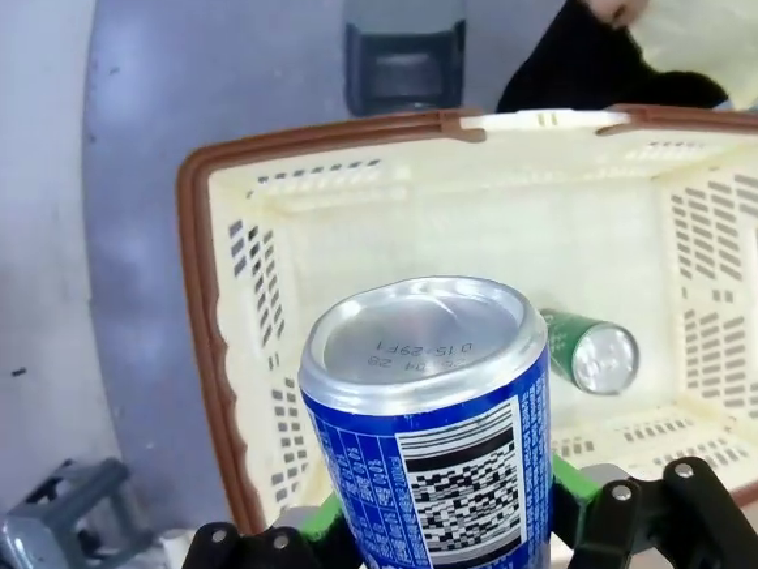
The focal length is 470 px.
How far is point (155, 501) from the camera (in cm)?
103.3
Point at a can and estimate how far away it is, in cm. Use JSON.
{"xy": [424, 369], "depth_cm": 8.6}
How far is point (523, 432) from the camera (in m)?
0.091
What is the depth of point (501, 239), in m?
0.423
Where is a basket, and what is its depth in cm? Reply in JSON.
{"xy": [663, 222], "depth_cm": 42.2}
